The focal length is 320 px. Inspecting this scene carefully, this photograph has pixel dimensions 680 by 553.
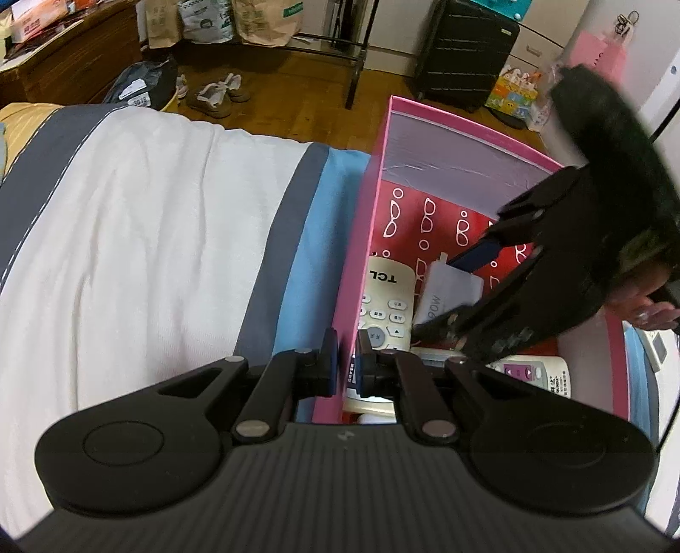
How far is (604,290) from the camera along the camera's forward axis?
103mm

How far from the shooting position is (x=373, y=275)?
241 millimetres

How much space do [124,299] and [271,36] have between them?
114.2 cm

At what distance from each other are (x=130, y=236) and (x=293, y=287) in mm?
163

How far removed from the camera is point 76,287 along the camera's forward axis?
20.9 centimetres

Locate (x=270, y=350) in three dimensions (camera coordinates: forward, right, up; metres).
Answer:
(0.223, -0.054, -0.063)

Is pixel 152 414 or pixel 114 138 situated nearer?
pixel 152 414

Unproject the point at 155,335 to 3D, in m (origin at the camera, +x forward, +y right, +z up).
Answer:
(0.209, -0.145, -0.055)

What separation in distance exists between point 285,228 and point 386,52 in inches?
54.46

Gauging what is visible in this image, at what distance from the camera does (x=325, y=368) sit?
97mm

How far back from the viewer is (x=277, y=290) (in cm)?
24.7

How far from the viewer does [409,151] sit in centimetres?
26.0

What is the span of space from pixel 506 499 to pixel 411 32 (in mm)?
1562

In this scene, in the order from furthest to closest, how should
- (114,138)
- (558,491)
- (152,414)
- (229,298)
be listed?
(114,138)
(229,298)
(152,414)
(558,491)

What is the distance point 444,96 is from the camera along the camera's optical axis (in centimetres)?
123.1

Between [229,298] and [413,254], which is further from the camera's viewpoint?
[413,254]

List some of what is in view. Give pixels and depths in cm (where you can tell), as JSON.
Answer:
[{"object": "open pink box", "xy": [378, 170]}, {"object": "black suitcase", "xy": [463, 52], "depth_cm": 102.5}, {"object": "white remote", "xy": [531, 374]}, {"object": "cream TCL remote", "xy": [389, 298], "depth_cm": 23.3}]

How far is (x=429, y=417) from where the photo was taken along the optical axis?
6.1cm
